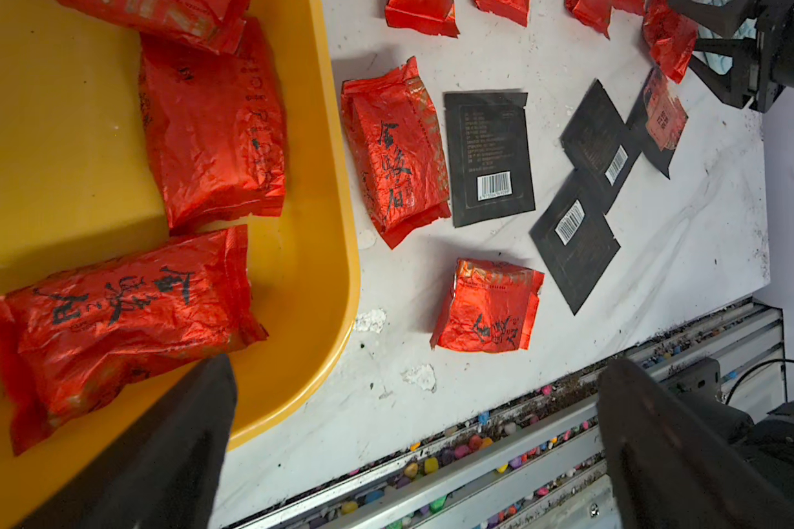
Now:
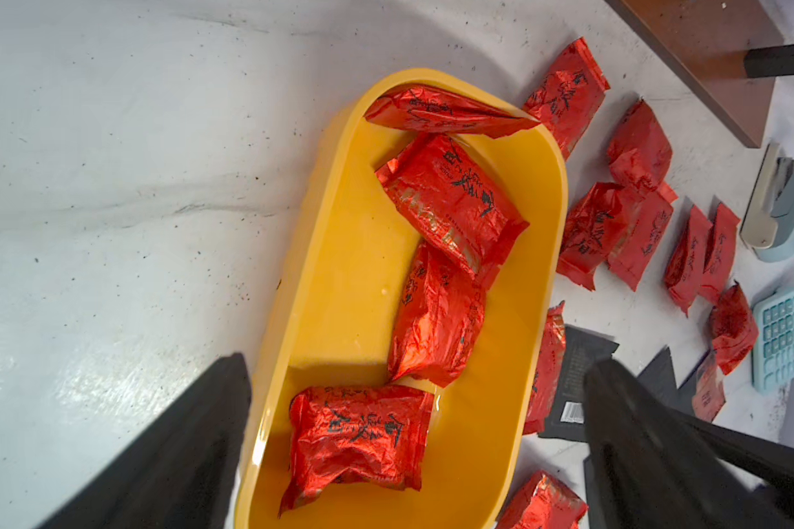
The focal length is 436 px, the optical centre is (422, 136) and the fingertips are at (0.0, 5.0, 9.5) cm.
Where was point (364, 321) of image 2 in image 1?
[95, 174]
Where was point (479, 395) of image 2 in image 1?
[311, 201]
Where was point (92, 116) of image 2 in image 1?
out of view
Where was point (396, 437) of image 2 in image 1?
[184, 291]
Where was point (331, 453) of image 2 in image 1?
[80, 348]
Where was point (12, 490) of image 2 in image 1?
out of view
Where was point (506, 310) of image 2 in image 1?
[296, 80]
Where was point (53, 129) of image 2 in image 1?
out of view
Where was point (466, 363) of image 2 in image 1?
[284, 171]
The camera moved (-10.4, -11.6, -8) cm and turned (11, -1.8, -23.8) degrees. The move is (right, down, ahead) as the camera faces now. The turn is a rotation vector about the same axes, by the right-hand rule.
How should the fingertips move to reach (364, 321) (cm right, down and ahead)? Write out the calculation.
In image 1: (95, 174)
Lens distortion: small
Corrected for the turn = (95, 174) rotated by (-11, 1.8, 23.8) degrees = (109, 124)
Shift in x = 109 - 364 = -255 px
Pixels from centre = 109 - 422 = -313 px
Depth = (focal length · move right - pixels from centre · move ahead) / shift = (436 · (-10.4) - (-313) · (-8)) / (-255) = (-4534.4 - 2504) / (-255) = -7038.4 / (-255) = 27.6 cm
Right of the camera ≈ -3.6 cm
Down from the camera ≈ 10.9 cm
From the fingertips = (right, down, depth) - fingertips = (-3.6, 10.9, 27.6) - (0.0, 5.0, 9.5) = (-3.6, 5.9, 18.1) cm
Between the fingers? no
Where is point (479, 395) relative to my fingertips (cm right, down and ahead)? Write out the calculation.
In image 1: (311, 201)
Lens distortion: small
Corrected for the turn = (311, 201) rotated by (-11, 1.8, 23.8) degrees = (287, 237)
Shift in x = 287 - 479 = -192 px
Pixels from centre = 287 - 422 = -135 px
Depth = (focal length · move right - pixels from centre · move ahead) / shift = (436 · (-10.4) - (-135) · (-8)) / (-192) = (-4534.4 - 1080) / (-192) = -5614.4 / (-192) = 29.2 cm
Right of the camera ≈ 3.8 cm
Down from the camera ≈ 16.3 cm
From the fingertips = (right, down, depth) - fingertips = (3.8, 16.3, 29.2) - (0.0, 5.0, 9.5) = (3.8, 11.3, 19.7) cm
Between the fingers? no
